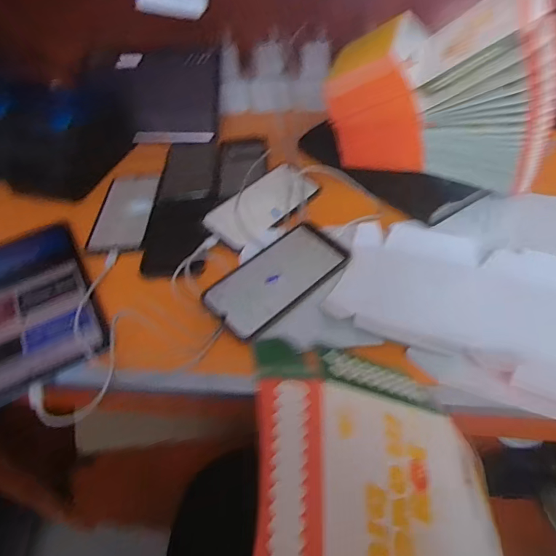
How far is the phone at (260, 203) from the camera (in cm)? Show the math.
Edge pixels: (219, 238), (309, 178)
True size across the view ~ 14.6 cm
Size in the image = sqrt((309 - 219)**2 + (238 - 178)**2) = 108 px
Focal length ~ 410 px
Distance from the camera = focal length * true size / size in the image = 410 * 14.6 / 108 = 55.4 cm
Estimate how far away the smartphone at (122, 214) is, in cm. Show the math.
Edge pixels: (158, 176), (88, 253)
True size across the view ~ 14.6 cm
Size in the image = sqrt((158 - 88)**2 + (253 - 176)**2) = 104 px
Distance from the camera = focal length * true size / size in the image = 410 * 14.6 / 104 = 57.6 cm
